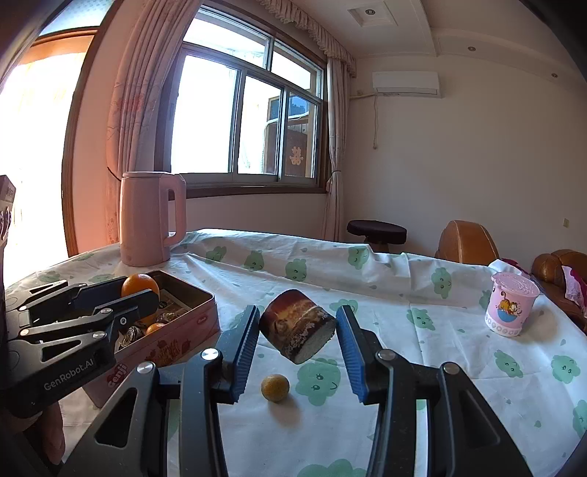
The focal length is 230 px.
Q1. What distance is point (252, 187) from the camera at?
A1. Approximately 159 cm.

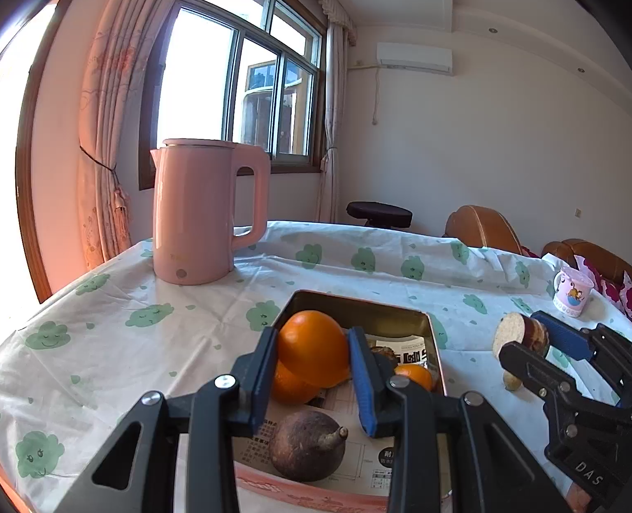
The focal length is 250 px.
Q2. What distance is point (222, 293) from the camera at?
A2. Approximately 33 cm.

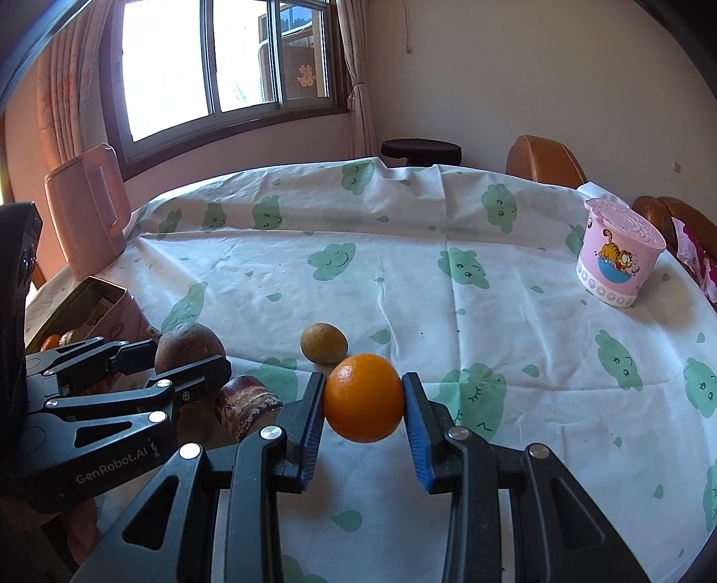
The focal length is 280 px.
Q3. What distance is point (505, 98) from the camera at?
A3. Approximately 143 cm.

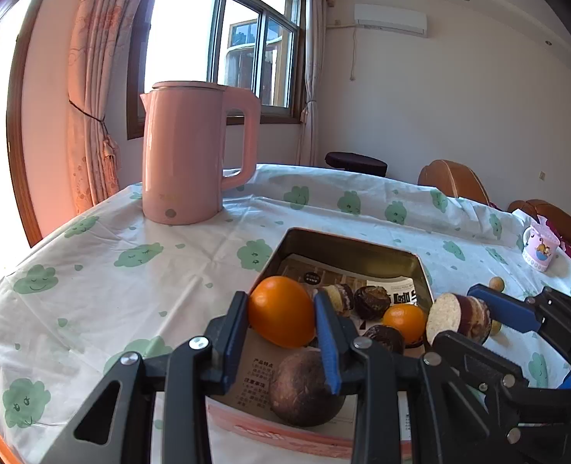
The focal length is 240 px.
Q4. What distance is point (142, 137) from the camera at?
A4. Approximately 85 cm.

